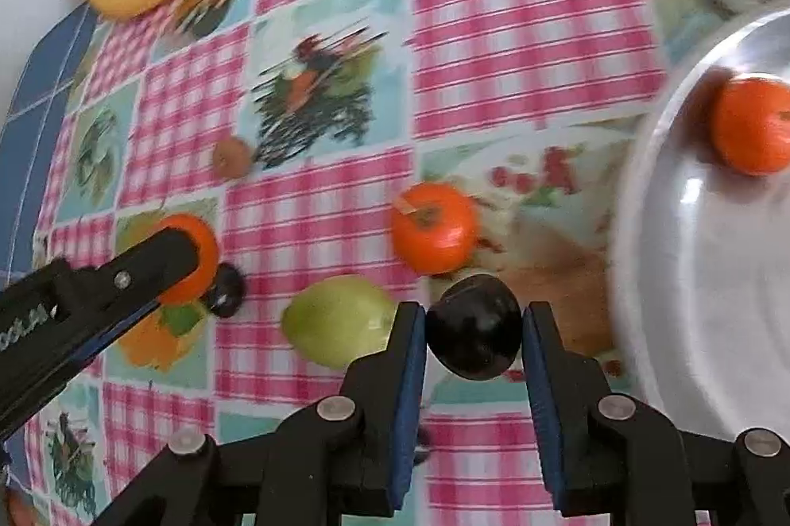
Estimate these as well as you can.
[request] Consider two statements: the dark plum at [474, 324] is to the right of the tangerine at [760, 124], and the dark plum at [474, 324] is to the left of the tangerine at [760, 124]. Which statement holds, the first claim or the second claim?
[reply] The second claim
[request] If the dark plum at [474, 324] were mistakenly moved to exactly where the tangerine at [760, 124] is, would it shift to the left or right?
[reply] Right
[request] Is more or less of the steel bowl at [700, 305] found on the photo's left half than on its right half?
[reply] Less
